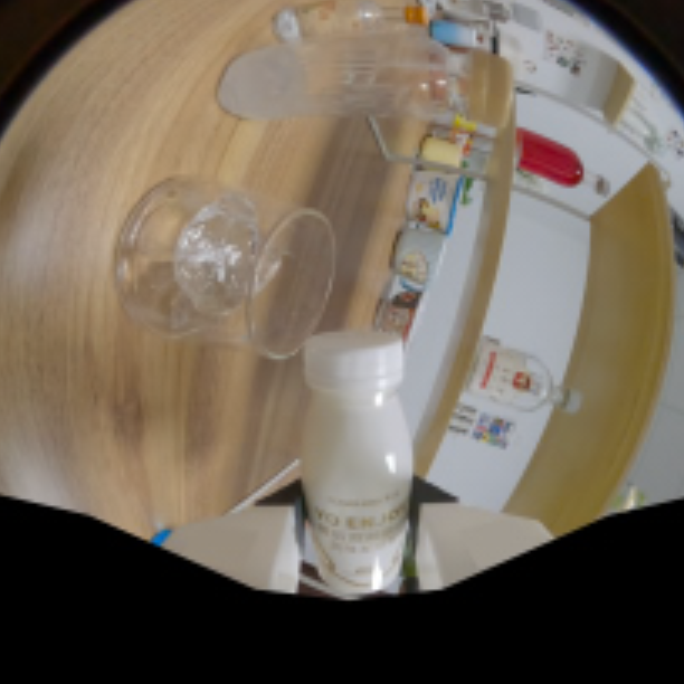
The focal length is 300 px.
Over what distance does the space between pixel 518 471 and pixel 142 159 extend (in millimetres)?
2433

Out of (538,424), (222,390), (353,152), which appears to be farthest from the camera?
(538,424)

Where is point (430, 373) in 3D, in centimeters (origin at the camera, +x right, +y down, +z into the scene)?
(61.5, 22.3, 196.1)

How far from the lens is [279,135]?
0.17 metres

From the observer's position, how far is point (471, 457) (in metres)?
1.88

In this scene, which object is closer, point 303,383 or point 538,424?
point 303,383

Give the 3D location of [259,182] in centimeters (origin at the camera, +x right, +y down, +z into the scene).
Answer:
(-5.6, -10.6, 17.0)

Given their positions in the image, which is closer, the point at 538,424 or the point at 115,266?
the point at 115,266

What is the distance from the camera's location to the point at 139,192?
9.6 centimetres

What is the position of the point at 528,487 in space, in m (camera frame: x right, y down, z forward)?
(0.234, 0.187, 0.280)

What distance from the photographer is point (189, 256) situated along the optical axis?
0.09 metres

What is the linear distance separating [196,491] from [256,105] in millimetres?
277

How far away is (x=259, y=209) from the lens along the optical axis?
0.313 feet

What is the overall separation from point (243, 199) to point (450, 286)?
78.12 inches

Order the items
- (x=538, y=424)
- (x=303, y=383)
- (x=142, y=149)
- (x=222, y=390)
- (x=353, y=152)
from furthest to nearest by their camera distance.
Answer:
1. (x=538, y=424)
2. (x=303, y=383)
3. (x=353, y=152)
4. (x=222, y=390)
5. (x=142, y=149)

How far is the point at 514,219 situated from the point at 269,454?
2.16m

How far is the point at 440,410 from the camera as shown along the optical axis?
16.6 centimetres

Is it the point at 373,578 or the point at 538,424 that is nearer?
the point at 373,578

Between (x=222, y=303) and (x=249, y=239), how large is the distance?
2.3 cm

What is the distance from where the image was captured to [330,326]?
1.261 ft

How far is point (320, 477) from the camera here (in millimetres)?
97

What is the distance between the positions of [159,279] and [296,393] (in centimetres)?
27.1

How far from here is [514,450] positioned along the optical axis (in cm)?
176.9
